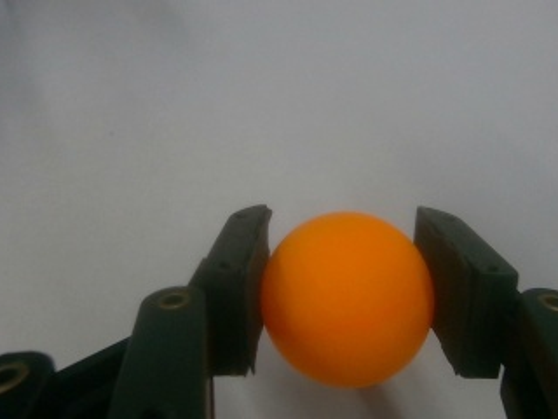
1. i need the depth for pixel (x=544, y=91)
0.180 m
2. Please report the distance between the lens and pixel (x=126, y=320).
0.138 m
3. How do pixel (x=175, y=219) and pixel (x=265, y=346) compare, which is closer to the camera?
Pixel (x=265, y=346)
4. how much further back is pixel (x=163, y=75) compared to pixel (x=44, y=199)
0.034 m
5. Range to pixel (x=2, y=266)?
0.152 m
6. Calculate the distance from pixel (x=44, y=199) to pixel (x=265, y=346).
0.115 m
